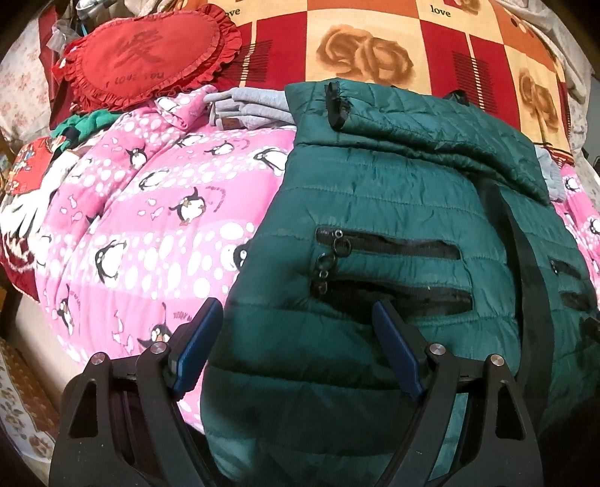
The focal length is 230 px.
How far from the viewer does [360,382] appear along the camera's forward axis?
101 mm

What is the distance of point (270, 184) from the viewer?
226mm

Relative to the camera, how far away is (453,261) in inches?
5.48

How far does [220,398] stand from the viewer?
0.104 meters

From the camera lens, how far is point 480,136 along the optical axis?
20.2 cm

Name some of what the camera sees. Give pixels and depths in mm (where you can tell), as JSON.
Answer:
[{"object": "red heart-shaped cushion", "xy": [149, 56]}, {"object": "checked rose-print blanket", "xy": [359, 45]}, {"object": "pink fleece cover", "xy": [149, 209], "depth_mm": 230}, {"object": "dark green quilted jacket", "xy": [394, 195], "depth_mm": 181}, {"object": "sleeve", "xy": [423, 124], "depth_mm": 215}, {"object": "folded grey knit garment", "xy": [251, 106], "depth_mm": 349}]

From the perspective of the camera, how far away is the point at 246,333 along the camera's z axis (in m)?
0.121

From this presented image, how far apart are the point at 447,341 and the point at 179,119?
1.660ft

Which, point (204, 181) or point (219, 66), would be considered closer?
point (204, 181)

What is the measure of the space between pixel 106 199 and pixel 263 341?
33.3cm

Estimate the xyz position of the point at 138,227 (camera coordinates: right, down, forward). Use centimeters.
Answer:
(-17.7, -2.0, 21.3)

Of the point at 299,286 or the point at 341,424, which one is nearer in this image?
the point at 341,424

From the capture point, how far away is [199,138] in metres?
0.379

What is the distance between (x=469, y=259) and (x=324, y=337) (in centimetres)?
12.3

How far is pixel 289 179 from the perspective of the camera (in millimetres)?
199

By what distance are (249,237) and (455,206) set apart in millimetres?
185

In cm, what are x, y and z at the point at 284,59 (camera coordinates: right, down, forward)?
(-2.8, -39.9, 37.7)
